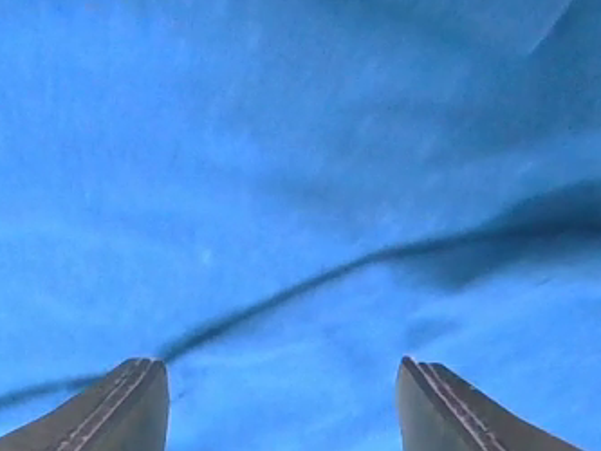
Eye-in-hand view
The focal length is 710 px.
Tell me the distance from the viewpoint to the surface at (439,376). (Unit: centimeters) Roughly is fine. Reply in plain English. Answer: The distance between the lens and the surface at (439,376) is 13 centimeters.
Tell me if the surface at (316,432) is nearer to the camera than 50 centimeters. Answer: Yep.
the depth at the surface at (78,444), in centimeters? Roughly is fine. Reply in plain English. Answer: Along the camera's viewing axis, the surface at (78,444) is 9 centimeters out.
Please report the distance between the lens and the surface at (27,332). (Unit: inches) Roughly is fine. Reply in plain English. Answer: From the lens, the surface at (27,332) is about 10 inches away.
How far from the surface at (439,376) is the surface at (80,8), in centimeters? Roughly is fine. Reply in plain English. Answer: The 3D distance between the surface at (80,8) and the surface at (439,376) comes to 11 centimeters.
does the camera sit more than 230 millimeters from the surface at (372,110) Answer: Nope.
